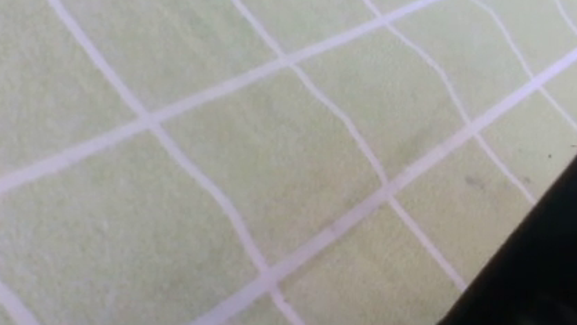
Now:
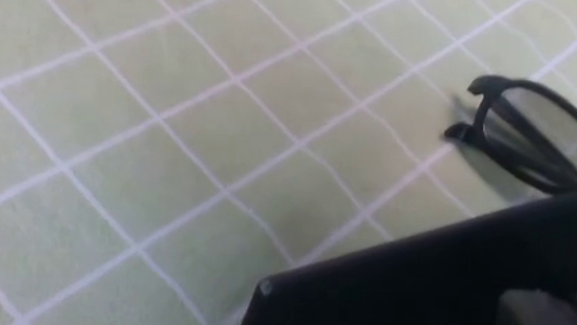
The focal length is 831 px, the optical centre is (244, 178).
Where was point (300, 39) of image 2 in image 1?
out of view
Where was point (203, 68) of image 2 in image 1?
out of view
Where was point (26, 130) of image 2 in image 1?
out of view
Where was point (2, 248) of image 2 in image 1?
[116, 17]
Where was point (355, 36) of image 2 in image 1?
out of view
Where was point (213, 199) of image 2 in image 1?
[371, 22]
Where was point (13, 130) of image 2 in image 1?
out of view
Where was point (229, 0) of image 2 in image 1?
out of view
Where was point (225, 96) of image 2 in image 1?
out of view
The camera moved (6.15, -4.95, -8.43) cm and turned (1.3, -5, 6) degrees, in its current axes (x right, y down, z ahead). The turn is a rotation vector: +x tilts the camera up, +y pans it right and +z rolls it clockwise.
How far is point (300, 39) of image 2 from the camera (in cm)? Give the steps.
Same point in image 1: out of view, so can't triangulate
Depth ≈ 38.6 cm
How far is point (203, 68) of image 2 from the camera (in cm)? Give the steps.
Same point in image 1: out of view, so can't triangulate
Depth ≈ 34.8 cm
